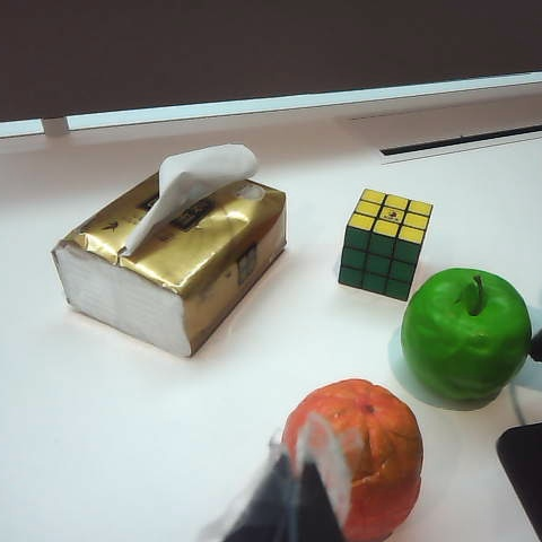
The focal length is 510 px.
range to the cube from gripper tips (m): 0.294
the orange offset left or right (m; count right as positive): +0.027
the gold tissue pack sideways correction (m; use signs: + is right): -0.098
